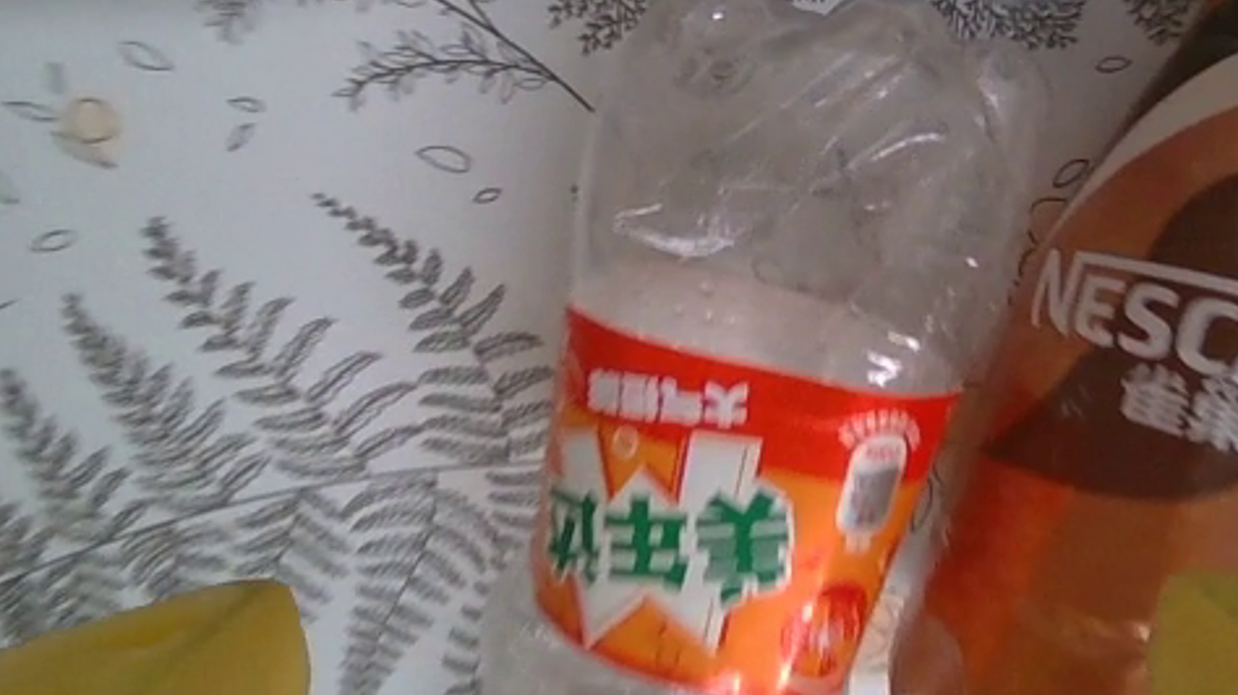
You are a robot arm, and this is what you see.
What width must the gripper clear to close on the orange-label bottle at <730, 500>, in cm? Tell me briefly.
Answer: Side to side, the width of the orange-label bottle at <730, 500> is about 4.6cm.
